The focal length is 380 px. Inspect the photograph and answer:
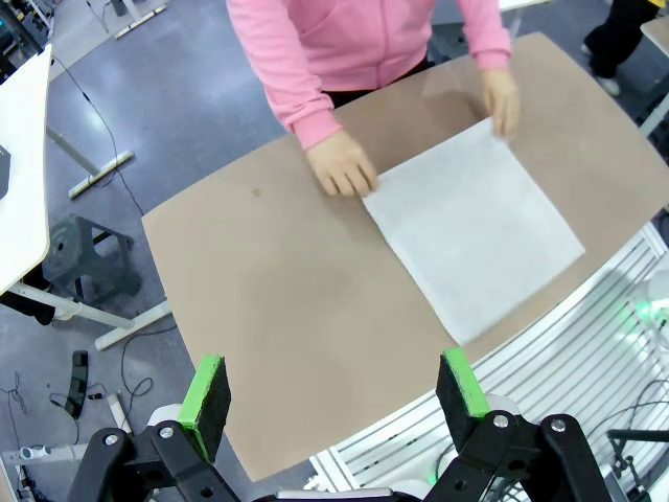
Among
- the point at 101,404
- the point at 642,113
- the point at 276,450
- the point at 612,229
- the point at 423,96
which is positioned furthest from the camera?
the point at 642,113

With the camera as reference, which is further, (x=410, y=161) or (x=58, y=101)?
(x=58, y=101)

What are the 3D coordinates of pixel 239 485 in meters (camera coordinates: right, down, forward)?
(-0.400, 0.969, 1.386)

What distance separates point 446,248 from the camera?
0.68 m

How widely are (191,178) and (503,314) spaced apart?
66.78 inches

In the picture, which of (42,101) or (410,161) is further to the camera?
(42,101)

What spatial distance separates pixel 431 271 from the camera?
2.199 ft

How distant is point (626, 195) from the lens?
0.68 meters

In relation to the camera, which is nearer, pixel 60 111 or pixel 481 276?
pixel 481 276

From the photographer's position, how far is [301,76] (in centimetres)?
60.1

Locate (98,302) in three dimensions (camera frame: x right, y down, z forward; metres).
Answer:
(-1.214, 0.230, 1.697)

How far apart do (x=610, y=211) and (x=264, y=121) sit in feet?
5.62

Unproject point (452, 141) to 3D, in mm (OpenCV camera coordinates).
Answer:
(251, -246, 753)

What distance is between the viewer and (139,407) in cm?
151.6

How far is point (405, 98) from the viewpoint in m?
0.81

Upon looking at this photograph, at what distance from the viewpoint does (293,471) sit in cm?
139.3

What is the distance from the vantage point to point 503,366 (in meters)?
0.73

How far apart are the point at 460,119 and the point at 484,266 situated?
0.34 metres

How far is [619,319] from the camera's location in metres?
0.72

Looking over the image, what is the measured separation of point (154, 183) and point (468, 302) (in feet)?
5.92

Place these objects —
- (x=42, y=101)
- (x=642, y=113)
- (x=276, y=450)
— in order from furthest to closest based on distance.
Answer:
(x=642, y=113), (x=42, y=101), (x=276, y=450)

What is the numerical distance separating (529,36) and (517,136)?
419 mm

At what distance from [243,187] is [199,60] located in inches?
77.35
